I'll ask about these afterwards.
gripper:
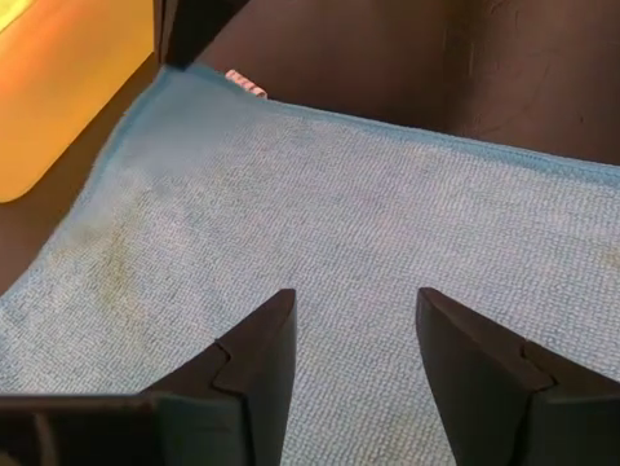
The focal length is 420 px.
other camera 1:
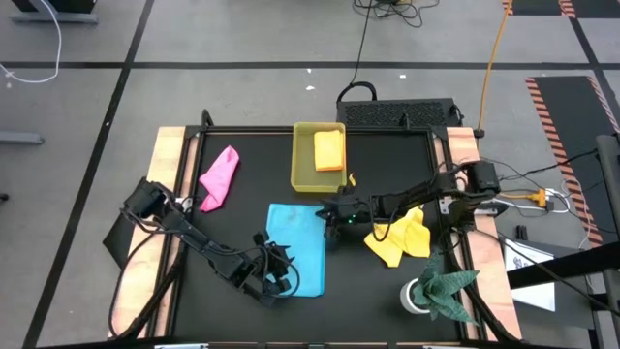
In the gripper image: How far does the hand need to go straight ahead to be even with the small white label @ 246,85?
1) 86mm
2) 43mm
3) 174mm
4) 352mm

3)

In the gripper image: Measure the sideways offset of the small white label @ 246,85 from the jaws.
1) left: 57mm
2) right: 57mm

1)

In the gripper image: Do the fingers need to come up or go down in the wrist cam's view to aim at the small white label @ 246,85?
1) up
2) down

1)

